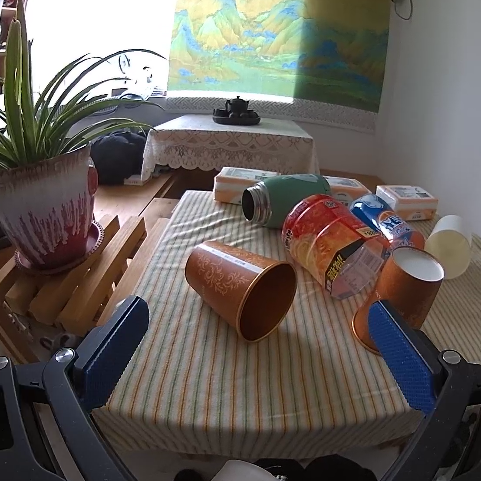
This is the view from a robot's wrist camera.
relative to the orange patterned cup at x=248, y=288, is the white cup at x=449, y=242 left or right in the picture?
=> right
On the image's horizontal axis, does the potted plant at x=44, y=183 fall left or right of the orange patterned cup at x=248, y=288?
=> left
Okay, so there's the white cup at x=449, y=242. Is the orange patterned cup at x=248, y=288 closer to the camera than that, or farther?
=> closer
In the image, is the orange patterned cup at x=248, y=288 down or up with respect to the potted plant?
=> down
